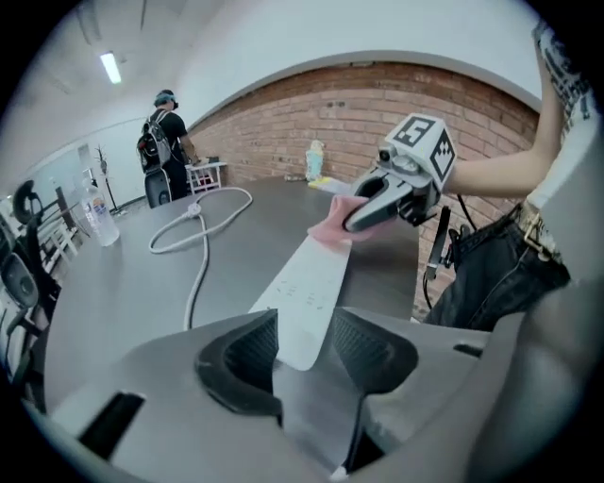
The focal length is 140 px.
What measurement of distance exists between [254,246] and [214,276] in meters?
0.10

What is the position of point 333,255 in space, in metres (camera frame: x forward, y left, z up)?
(0.232, -0.052, -0.025)

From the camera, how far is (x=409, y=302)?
0.18 metres

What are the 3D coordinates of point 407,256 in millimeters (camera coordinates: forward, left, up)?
(275, -234, -36)

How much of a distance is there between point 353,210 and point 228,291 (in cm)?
21.4

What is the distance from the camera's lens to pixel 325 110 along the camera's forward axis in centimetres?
66.1

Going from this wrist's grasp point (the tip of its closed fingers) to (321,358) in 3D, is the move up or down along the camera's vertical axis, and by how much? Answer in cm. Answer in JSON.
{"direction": "down", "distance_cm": 7.6}

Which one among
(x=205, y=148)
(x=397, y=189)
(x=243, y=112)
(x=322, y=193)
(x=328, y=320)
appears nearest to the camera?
(x=328, y=320)

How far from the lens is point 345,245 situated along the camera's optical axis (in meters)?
0.26

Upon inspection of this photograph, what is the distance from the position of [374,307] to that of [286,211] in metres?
0.34

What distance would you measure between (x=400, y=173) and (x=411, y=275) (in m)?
0.19

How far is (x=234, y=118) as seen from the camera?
117.2 cm

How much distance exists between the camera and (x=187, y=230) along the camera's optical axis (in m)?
0.31

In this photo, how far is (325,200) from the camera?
0.53 meters

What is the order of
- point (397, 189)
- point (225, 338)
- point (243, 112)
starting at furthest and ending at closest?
1. point (243, 112)
2. point (397, 189)
3. point (225, 338)

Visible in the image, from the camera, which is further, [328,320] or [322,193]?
[322,193]

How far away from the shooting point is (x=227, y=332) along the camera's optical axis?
2.73 inches

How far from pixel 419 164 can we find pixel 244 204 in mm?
468

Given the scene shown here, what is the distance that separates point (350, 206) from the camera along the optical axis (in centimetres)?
18.5

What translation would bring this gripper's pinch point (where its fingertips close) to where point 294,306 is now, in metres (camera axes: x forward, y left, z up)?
(0.043, 0.016, -0.022)

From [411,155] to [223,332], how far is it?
25.4 cm

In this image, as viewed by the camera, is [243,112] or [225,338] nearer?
[225,338]

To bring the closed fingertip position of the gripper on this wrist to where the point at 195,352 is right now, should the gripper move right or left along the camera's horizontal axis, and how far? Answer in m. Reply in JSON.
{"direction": "left", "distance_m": 0.056}

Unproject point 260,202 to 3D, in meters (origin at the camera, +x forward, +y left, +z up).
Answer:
(0.475, 0.146, 0.130)

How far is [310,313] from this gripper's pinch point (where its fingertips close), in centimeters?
4.6

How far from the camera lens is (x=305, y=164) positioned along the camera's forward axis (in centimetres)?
92.0

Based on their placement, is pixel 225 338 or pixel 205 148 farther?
pixel 205 148
